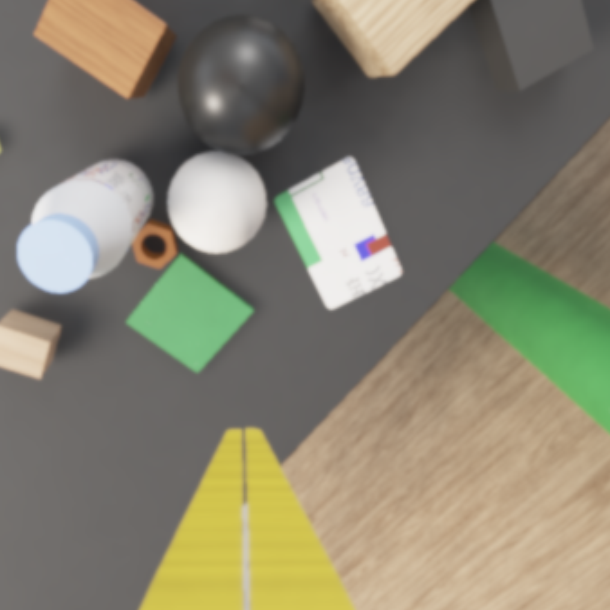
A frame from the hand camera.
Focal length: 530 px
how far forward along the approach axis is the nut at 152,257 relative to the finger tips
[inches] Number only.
9.7
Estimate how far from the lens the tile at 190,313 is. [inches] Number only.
14.4
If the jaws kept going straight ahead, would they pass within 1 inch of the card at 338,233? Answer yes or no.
No
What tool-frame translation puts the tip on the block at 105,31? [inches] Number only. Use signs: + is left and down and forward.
2.5, -3.2, 8.0
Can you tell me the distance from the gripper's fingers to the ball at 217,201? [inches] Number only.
7.9
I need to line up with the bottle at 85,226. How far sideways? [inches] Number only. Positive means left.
2.5
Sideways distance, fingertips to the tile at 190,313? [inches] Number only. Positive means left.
1.3
